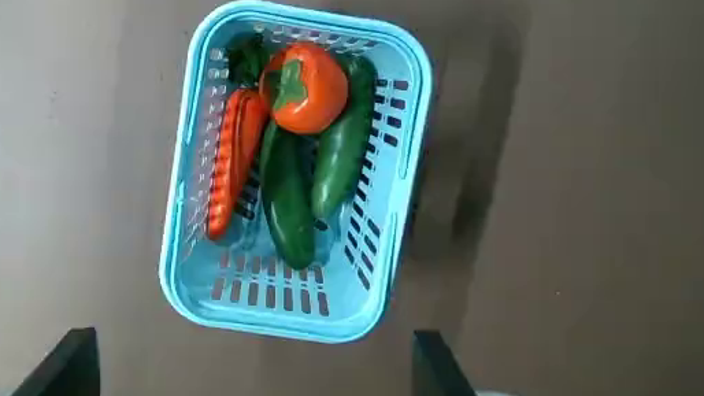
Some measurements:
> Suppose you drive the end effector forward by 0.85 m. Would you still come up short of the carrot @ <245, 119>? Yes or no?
No.
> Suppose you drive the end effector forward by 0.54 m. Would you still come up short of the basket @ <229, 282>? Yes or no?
No.
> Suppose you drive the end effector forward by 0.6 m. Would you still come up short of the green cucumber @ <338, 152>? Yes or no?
No.
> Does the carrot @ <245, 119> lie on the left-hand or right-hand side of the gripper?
Left.
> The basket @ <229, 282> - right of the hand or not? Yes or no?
No.
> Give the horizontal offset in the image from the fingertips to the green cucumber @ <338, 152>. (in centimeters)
Right by 6.0 cm.
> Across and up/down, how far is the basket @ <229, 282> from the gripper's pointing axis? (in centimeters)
Left by 5.0 cm / down by 11.7 cm.
